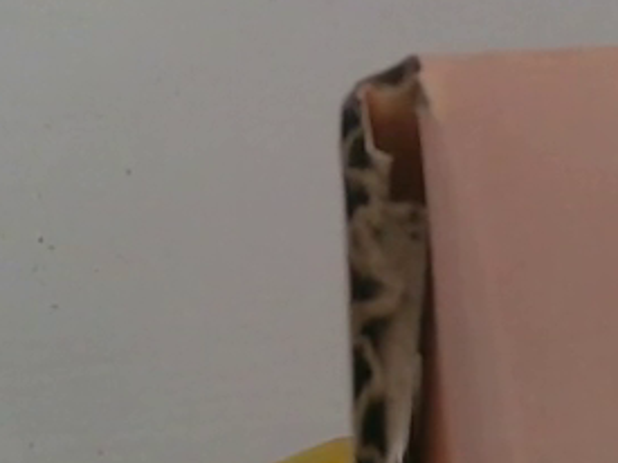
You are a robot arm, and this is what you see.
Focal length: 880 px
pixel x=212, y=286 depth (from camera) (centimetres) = 22.2
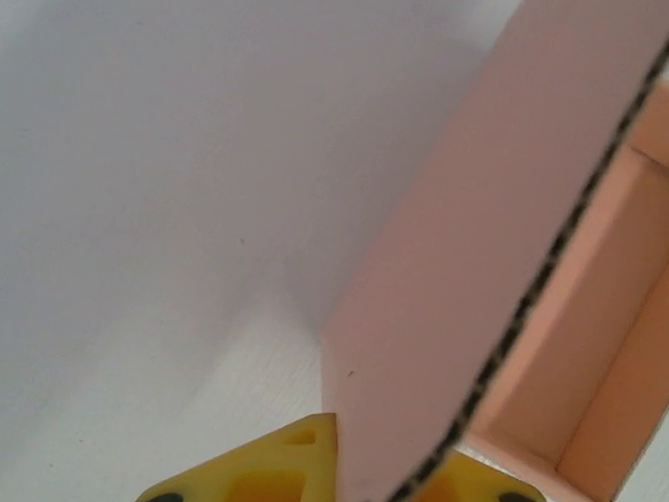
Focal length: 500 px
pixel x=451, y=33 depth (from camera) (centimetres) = 22.6
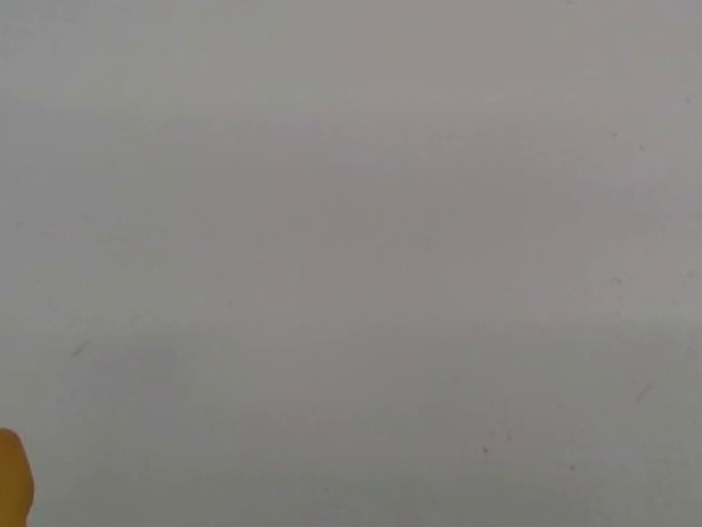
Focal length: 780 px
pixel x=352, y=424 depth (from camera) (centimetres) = 17.0
